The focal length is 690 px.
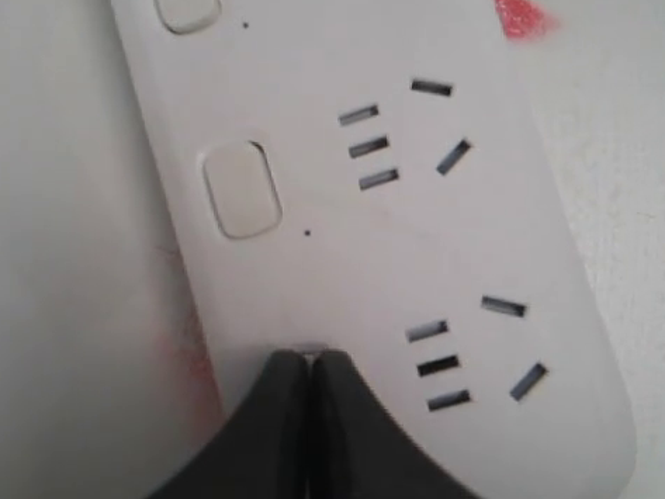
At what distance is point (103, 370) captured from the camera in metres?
0.16

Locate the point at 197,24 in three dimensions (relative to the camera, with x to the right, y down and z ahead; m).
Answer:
(-0.028, -0.046, 0.141)

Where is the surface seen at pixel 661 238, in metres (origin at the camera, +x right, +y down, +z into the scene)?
(0.068, -0.002, 0.148)

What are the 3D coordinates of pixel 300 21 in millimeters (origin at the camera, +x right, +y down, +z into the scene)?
(-7, -46, 139)

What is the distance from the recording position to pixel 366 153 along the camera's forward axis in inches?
5.39

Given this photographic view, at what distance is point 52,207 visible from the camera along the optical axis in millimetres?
160

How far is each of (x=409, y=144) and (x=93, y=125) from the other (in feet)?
0.25

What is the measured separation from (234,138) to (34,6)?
0.07 m

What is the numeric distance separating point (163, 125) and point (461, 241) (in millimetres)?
64

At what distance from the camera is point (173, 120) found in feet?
0.46

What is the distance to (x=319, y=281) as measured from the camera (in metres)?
0.14

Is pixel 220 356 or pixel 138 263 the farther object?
pixel 138 263

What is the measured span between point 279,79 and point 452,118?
35mm

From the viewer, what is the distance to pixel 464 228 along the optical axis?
13.4 cm

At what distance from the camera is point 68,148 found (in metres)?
0.16

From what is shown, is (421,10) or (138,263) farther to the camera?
(138,263)

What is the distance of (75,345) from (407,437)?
0.10 m

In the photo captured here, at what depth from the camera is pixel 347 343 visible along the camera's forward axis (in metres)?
0.14

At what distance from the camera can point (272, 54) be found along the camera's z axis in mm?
140
